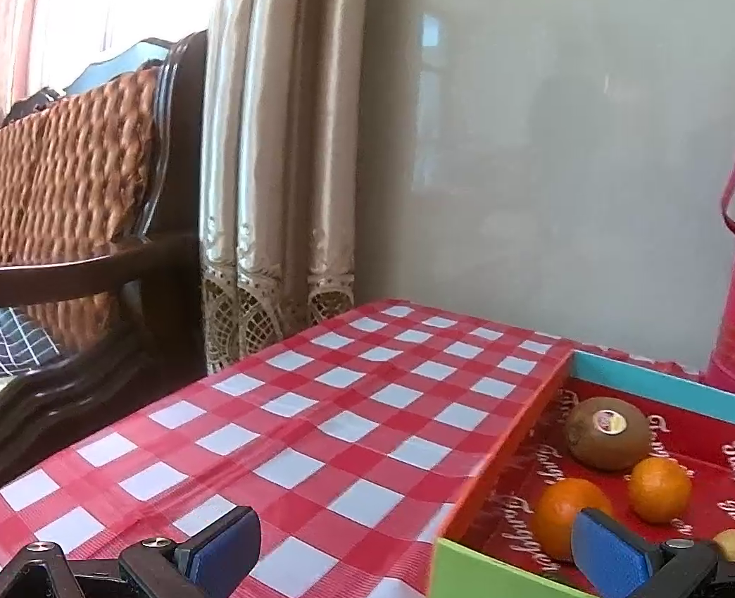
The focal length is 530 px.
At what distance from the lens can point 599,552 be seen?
108 mm

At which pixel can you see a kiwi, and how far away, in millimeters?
[605,423], 298 millimeters

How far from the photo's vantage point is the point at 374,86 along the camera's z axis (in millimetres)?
698

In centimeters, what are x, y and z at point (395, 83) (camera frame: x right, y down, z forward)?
(3.2, -29.7, 68.0)

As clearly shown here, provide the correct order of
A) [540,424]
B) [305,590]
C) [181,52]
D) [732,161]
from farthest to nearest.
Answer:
[181,52]
[732,161]
[540,424]
[305,590]

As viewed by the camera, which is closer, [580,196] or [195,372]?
[580,196]

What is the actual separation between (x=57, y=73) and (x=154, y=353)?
1222 mm

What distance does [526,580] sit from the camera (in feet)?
0.494

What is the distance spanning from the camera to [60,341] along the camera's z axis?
2.714 ft

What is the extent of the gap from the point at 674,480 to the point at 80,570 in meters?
0.285

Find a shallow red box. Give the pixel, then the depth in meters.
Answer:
(510, 594), 0.156 meters

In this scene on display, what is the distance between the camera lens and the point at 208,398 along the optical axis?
0.397 metres

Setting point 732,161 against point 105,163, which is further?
point 105,163

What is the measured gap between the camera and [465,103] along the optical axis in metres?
0.633

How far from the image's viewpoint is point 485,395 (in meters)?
0.421

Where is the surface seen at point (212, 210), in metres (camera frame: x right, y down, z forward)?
(-0.202, -0.119, 0.662)

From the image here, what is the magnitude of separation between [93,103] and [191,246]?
0.410 meters

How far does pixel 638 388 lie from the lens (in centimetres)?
34.1

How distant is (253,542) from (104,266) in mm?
601
